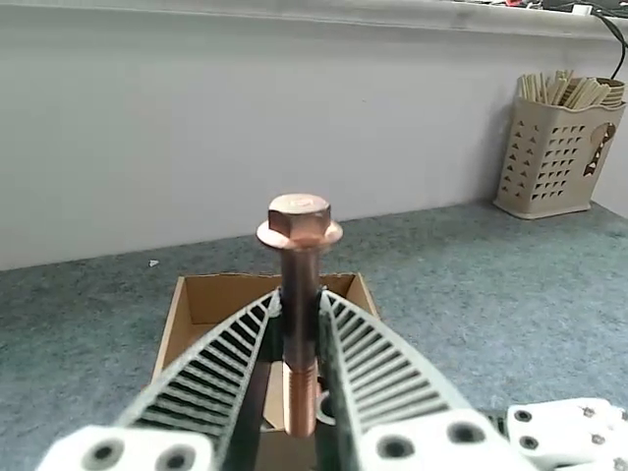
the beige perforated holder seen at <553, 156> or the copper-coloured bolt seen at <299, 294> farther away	beige perforated holder
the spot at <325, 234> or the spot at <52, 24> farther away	spot at <52, 24>
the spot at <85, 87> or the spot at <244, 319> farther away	spot at <85, 87>
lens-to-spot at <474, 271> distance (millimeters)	501
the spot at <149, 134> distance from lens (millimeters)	446
